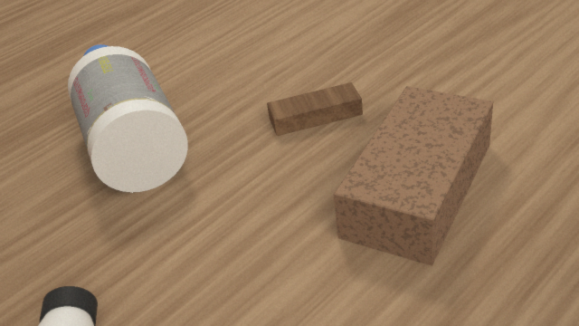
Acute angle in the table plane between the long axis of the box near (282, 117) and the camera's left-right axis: 14°
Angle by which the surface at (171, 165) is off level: 90°
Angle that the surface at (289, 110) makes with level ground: 1°
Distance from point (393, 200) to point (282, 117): 147 mm
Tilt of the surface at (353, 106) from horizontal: 90°
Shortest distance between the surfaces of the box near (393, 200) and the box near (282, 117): 39 mm
